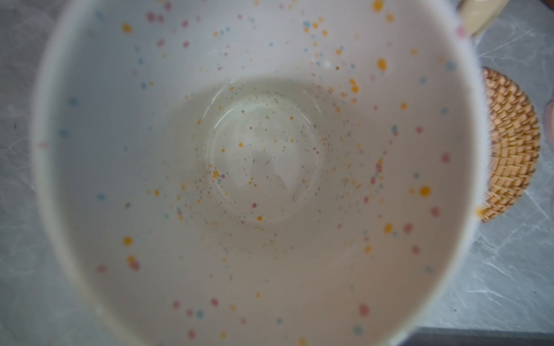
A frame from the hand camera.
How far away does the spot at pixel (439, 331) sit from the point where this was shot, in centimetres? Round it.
The spot at pixel (439, 331) sits about 15 cm away.

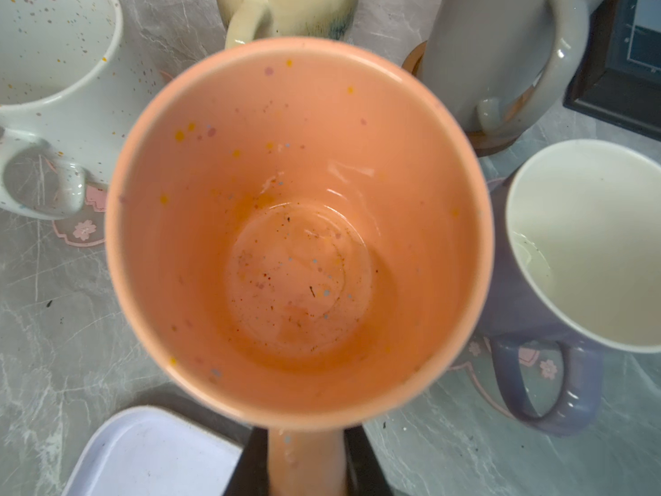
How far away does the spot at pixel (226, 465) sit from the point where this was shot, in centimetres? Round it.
The spot at pixel (226, 465) sits about 17 cm away.

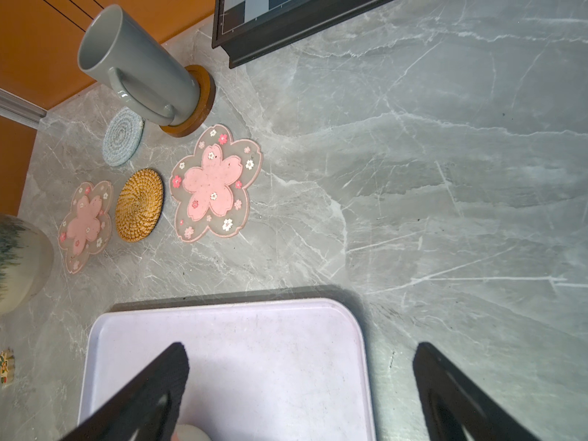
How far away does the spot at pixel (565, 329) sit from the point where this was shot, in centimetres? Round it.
The spot at pixel (565, 329) sits about 17 cm away.

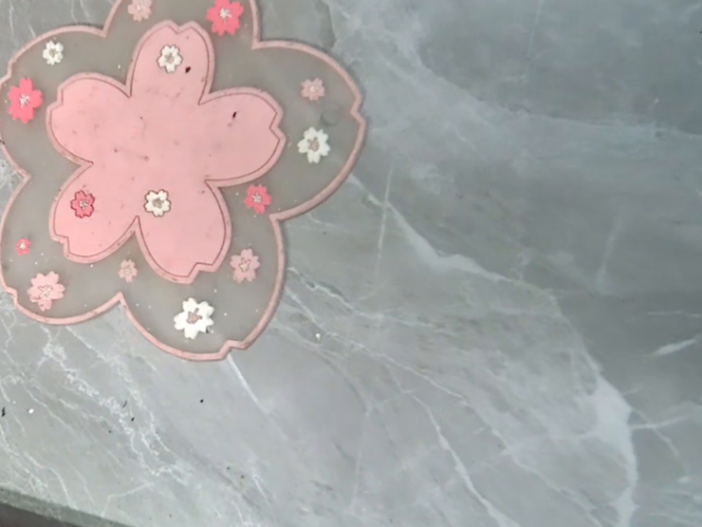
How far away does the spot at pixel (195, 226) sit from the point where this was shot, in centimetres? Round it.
The spot at pixel (195, 226) sits about 24 cm away.

